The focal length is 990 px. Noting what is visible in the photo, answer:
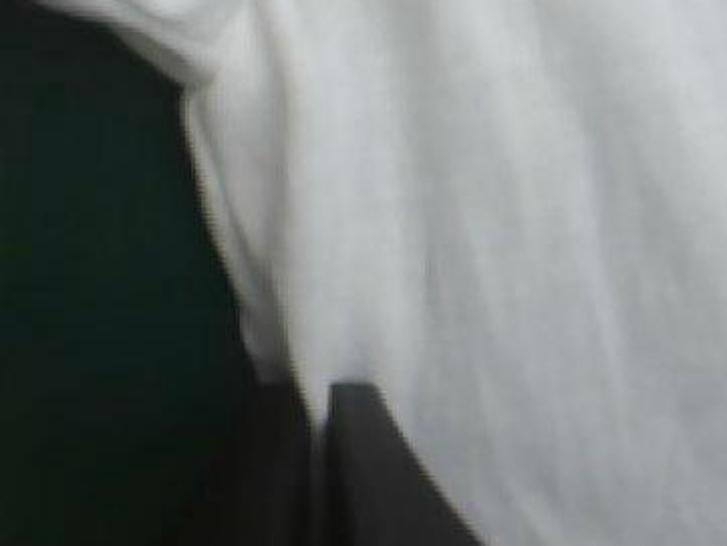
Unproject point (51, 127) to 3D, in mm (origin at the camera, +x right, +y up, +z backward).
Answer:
(-36, 17, -112)

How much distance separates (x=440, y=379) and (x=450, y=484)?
0.01 m

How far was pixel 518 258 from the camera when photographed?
0.12 metres

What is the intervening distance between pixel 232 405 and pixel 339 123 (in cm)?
3.7

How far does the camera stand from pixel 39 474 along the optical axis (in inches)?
4.82

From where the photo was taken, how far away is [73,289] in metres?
0.12

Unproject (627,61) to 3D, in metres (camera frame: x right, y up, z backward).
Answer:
(0.030, 0.024, -0.114)

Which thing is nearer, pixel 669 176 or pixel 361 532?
pixel 361 532

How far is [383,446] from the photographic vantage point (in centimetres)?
10.1

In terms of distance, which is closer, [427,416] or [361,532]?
[361,532]

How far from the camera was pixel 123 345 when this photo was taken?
0.12 meters

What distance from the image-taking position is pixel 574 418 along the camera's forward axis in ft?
0.40

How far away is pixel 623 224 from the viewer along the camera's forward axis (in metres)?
0.12

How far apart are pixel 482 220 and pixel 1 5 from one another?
60 millimetres

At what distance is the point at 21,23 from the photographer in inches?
4.27

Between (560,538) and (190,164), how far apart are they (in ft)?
0.21

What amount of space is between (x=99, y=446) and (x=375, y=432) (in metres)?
0.04

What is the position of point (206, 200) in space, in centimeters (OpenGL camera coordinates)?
(-1.8, 0.8, -11.4)

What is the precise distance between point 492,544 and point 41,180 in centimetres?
6.9

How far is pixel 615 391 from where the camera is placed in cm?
12.3
